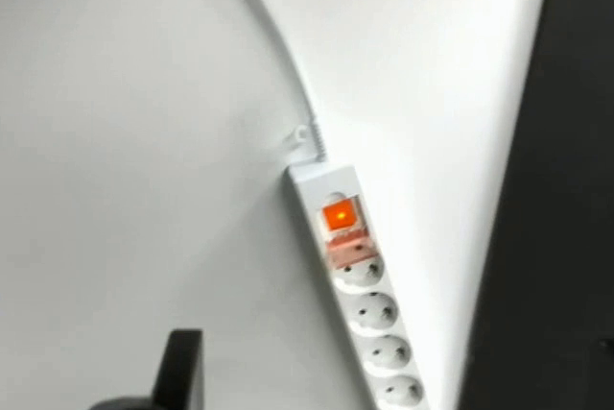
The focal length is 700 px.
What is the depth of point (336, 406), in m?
0.64
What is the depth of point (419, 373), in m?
0.59
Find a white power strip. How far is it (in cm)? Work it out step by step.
Pixel: (325, 184)
Edges: (346, 330), (399, 310)
Size in the image = sqrt((399 - 346)**2 + (330 - 310)**2) = 57 px
Physical size ~ 4.5 cm
Depth = focal length * physical size / size in the image = 700 * 4.5 / 57 = 55.3 cm
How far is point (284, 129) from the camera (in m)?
0.52
